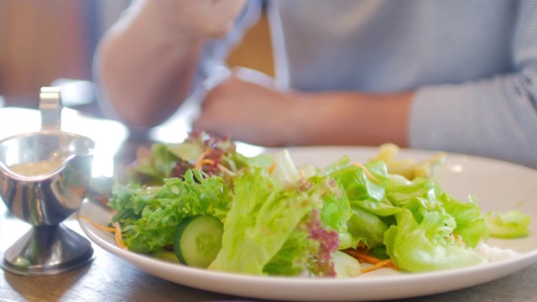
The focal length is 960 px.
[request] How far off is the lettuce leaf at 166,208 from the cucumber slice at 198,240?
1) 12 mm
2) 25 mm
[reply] 2
